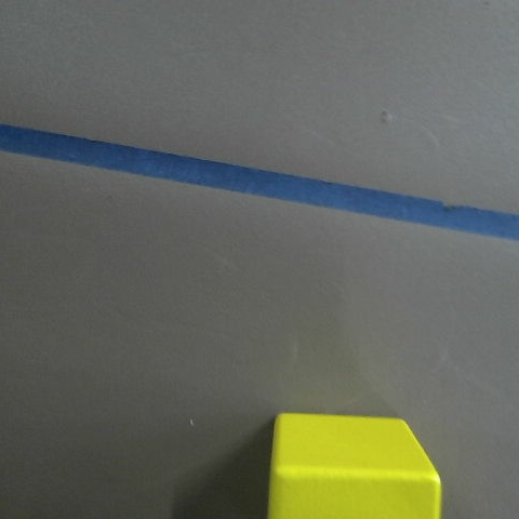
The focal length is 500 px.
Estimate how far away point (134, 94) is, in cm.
18.7
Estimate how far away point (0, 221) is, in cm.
18.6
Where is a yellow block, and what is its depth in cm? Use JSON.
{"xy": [340, 467], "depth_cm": 14.5}
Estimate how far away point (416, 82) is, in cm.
19.1
